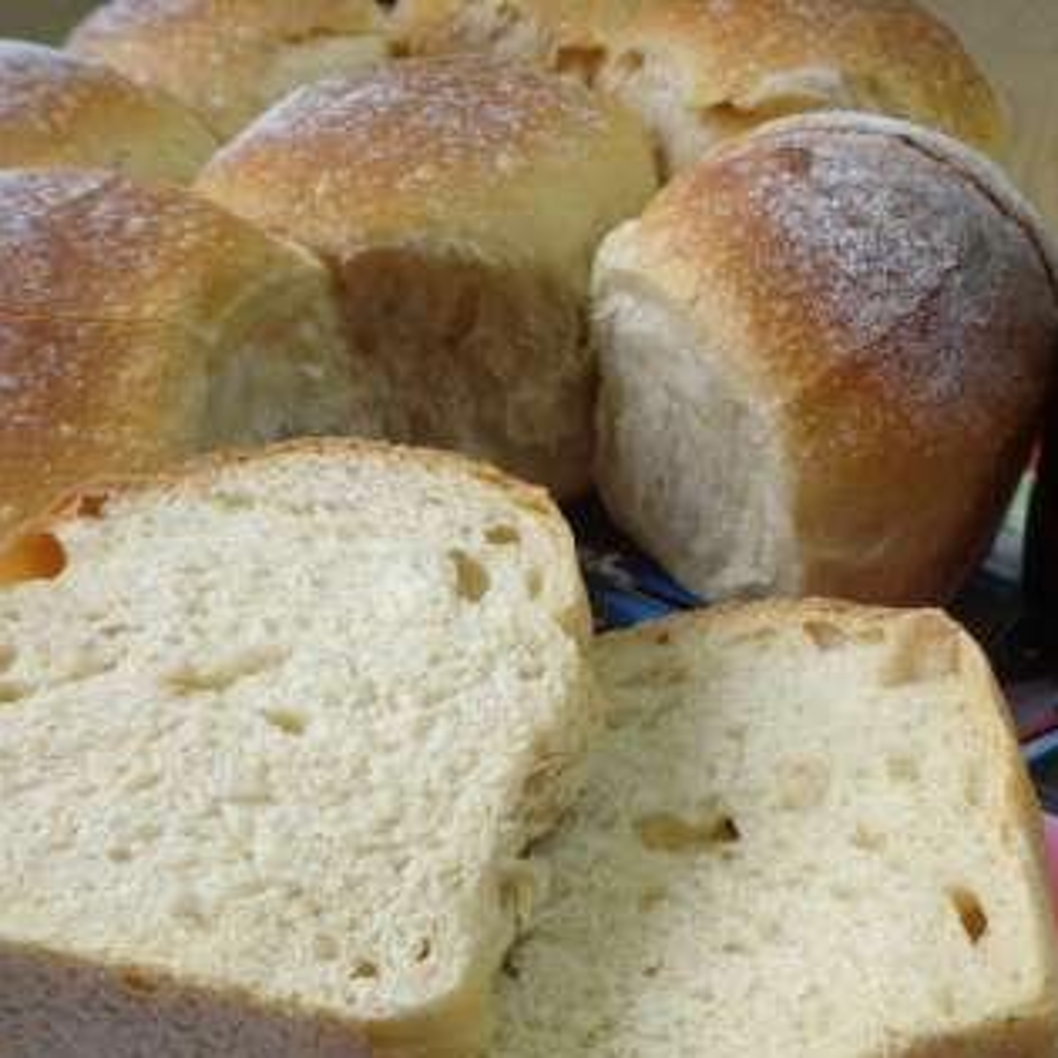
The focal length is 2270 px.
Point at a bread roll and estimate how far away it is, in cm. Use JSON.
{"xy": [824, 361], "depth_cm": 31.0}
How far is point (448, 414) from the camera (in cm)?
35.8
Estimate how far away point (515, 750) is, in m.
0.27
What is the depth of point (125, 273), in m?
0.31
